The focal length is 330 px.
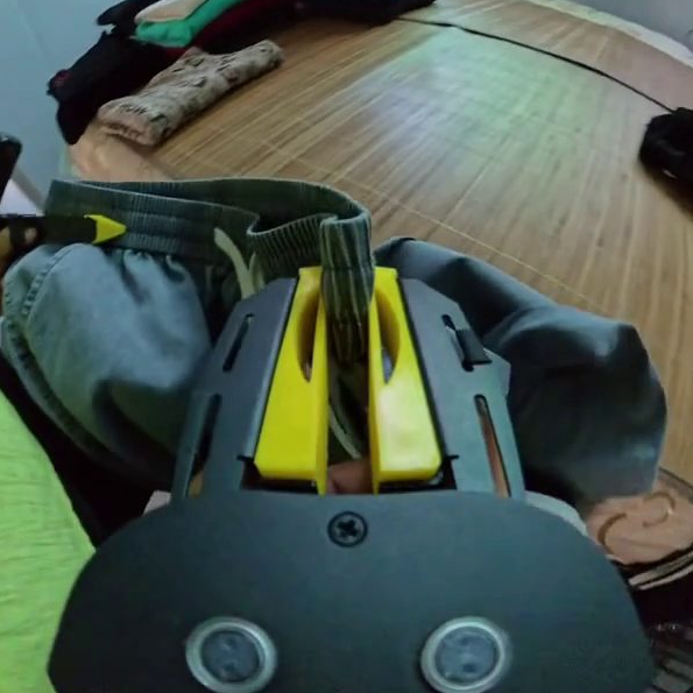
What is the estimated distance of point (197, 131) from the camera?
49.5 cm

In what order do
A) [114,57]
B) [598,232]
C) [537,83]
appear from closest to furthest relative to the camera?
[598,232]
[537,83]
[114,57]

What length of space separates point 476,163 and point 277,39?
0.787 metres

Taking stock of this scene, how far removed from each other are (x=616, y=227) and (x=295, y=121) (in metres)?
0.520

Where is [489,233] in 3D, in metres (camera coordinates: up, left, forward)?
(0.123, -0.164, 0.334)

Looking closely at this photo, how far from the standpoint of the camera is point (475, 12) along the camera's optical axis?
624 mm

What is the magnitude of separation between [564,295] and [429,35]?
0.769 metres

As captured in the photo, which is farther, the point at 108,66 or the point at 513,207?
the point at 108,66

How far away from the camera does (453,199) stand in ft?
1.176

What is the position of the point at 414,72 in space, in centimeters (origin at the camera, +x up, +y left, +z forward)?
(53.0, -13.3, 48.7)

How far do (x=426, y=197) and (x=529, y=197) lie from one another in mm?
136

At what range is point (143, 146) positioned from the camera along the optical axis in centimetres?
50.7

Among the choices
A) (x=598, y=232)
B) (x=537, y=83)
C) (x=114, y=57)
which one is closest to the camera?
(x=598, y=232)

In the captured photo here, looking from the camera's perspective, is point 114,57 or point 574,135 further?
point 114,57

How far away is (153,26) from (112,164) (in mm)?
529

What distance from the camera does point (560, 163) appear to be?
360mm

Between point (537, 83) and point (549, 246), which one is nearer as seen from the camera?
point (549, 246)

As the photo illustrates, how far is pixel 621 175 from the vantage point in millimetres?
338

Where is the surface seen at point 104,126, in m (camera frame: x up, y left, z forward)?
(0.503, 0.613, 0.553)

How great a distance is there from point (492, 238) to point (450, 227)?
50 millimetres

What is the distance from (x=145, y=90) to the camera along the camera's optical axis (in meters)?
0.554

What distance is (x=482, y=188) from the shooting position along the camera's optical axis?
360 millimetres

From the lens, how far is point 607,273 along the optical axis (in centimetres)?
29.4
